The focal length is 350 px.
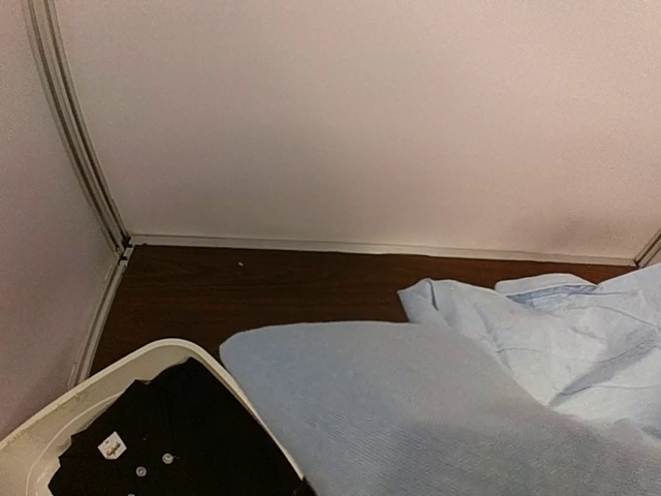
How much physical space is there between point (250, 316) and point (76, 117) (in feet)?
1.30

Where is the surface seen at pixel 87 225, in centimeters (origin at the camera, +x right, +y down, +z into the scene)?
(-41.8, -5.4, 47.2)

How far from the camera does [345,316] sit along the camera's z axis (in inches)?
19.31

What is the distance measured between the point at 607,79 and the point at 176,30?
23.41 inches

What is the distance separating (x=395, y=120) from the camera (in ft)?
1.42

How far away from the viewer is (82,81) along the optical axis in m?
0.35

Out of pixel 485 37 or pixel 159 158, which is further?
pixel 159 158

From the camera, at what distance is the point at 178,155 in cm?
45.5

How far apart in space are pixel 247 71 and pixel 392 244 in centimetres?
36.5

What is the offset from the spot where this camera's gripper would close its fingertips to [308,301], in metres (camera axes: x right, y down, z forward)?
(-0.046, 0.009, 0.407)

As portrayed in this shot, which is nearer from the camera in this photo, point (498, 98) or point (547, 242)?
point (498, 98)

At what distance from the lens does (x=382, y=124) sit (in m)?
0.44

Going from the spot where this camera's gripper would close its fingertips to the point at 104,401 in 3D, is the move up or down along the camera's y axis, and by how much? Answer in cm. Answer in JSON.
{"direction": "down", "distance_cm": 11.6}

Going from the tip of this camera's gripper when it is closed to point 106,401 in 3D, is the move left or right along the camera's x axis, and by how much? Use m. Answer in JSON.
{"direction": "left", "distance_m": 0.276}

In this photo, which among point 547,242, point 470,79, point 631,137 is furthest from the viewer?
point 547,242

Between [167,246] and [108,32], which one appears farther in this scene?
[167,246]

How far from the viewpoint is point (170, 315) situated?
0.46 metres

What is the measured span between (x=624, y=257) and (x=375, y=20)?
2.591 feet

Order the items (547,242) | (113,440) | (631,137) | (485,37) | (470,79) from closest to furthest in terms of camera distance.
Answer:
(113,440), (485,37), (470,79), (631,137), (547,242)

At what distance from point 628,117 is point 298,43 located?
1.725 feet

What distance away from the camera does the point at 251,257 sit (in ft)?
1.78

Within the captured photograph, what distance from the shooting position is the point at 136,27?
0.31 m

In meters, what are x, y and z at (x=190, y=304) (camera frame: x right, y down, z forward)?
(-0.218, 0.067, 0.475)

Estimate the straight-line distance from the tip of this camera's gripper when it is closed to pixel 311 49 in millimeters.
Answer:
402

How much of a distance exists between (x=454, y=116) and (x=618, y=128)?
1.006 feet

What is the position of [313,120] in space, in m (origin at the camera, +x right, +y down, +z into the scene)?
(-0.034, -0.181, 0.431)

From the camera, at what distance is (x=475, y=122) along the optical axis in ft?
1.42
